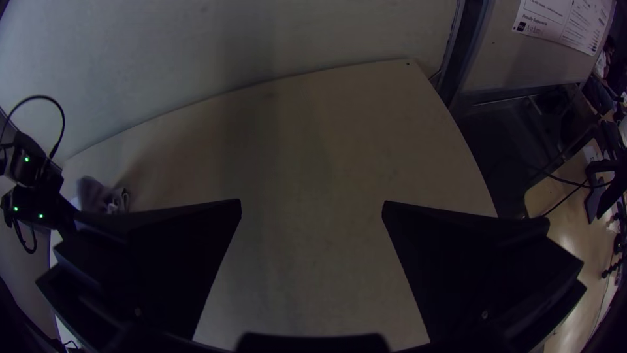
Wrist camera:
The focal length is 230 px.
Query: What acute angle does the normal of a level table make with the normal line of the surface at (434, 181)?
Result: 0°
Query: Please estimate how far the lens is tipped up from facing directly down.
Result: 25°
